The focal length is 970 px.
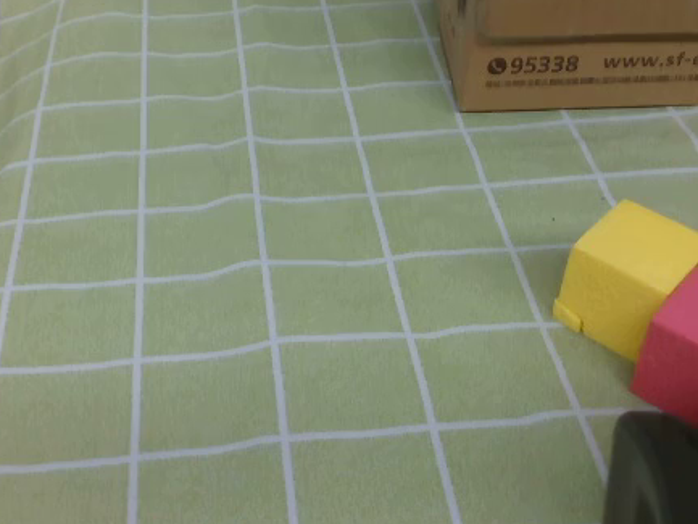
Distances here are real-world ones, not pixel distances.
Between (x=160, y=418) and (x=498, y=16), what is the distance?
0.715ft

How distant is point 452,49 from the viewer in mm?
460

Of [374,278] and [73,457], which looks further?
[374,278]

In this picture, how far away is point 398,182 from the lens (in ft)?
1.345

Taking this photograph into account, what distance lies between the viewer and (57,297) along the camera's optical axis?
0.355 metres

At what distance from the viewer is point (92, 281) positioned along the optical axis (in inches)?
14.26

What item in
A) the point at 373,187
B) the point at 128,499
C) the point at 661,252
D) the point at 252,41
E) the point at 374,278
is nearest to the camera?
the point at 128,499

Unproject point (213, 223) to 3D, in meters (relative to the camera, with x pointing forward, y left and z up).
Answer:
(0.388, 0.054, 0.016)

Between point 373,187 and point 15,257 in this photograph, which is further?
point 373,187

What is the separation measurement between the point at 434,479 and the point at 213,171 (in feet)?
0.569

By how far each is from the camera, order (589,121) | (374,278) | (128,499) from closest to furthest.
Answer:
1. (128,499)
2. (374,278)
3. (589,121)

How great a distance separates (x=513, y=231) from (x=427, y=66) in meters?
0.125

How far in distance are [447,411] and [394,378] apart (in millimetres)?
22

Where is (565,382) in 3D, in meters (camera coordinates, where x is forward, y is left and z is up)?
(0.333, -0.072, -0.041)

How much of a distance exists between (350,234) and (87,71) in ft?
0.569

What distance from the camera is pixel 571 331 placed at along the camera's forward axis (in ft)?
1.151

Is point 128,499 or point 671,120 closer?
point 128,499

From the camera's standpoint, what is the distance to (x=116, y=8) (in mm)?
515

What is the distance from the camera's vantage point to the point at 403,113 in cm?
44.9

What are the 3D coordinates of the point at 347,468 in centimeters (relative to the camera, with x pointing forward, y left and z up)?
(30.4, 0.1, -6.4)

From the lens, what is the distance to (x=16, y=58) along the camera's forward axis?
0.501 m

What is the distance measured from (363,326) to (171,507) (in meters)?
0.095

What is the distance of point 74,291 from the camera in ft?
1.173
